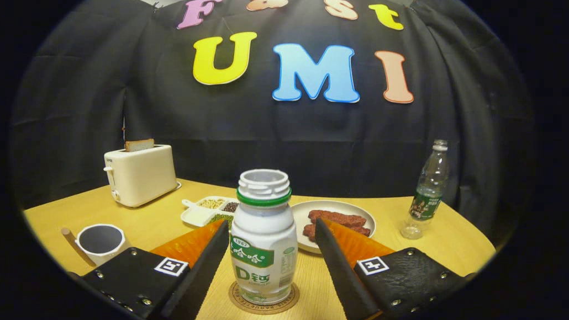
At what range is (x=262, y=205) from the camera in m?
0.114

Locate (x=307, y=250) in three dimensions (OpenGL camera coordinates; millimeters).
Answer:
(42, -182, -278)

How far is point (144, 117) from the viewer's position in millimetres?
777

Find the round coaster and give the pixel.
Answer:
(265, 308)

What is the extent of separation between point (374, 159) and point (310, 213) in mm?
441

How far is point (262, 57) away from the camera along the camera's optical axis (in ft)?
2.196

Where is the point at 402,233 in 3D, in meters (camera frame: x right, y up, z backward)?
(0.258, -0.184, -0.301)

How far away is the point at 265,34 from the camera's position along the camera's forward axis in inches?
25.50

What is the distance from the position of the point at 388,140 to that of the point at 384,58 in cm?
44.2

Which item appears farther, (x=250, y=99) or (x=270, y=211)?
(x=250, y=99)

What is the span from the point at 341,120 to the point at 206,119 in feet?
1.906

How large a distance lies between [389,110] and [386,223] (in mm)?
542

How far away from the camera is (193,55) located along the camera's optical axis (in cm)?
69.6

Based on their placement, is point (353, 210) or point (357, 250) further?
point (353, 210)

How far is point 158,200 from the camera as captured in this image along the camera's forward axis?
17.59 inches

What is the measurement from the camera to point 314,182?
2.405 ft

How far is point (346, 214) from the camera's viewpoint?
1.333 ft

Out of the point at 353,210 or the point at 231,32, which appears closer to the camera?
the point at 353,210
